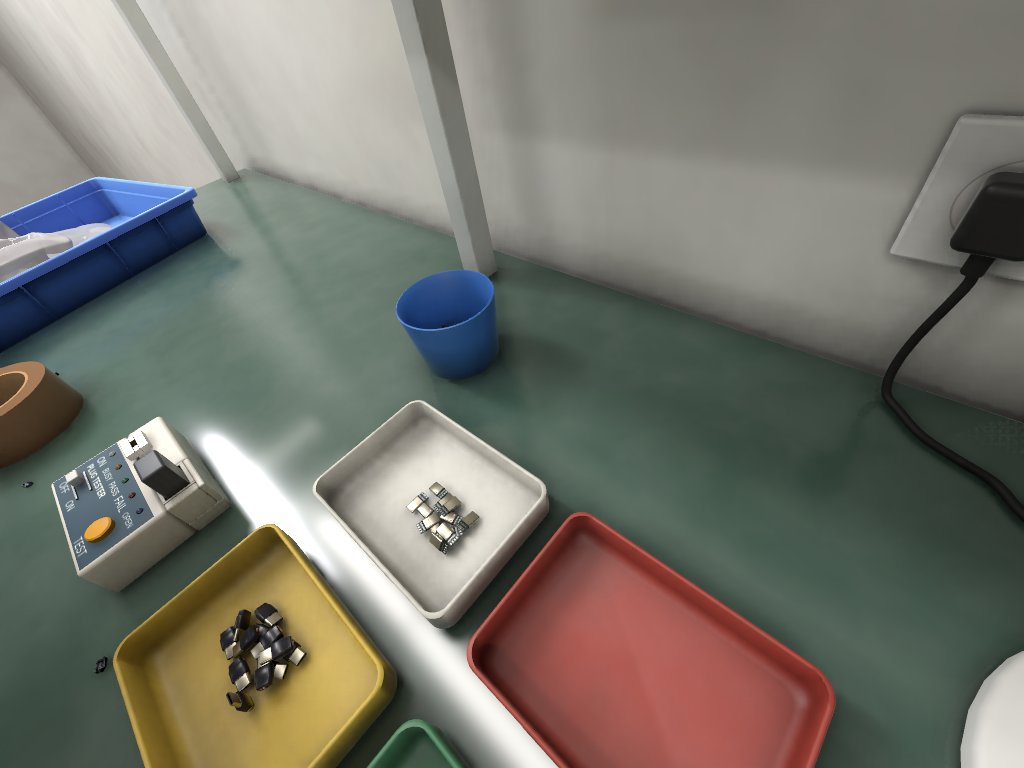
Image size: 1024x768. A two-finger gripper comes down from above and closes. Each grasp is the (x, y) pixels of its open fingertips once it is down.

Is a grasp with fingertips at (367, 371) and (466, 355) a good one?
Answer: No

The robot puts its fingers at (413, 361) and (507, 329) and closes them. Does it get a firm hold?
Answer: Yes

